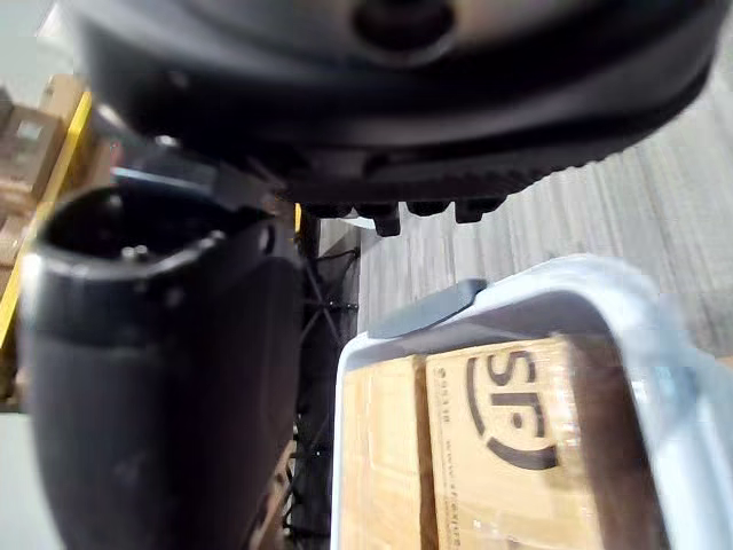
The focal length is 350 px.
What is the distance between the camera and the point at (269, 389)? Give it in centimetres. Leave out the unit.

6.4

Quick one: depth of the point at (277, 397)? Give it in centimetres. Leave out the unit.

6.7

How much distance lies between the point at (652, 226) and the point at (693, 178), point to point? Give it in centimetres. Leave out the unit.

10.3

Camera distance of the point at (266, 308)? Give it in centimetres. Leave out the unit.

6.0

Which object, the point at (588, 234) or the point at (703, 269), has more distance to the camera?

point at (588, 234)

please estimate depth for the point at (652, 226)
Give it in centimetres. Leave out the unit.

66.4

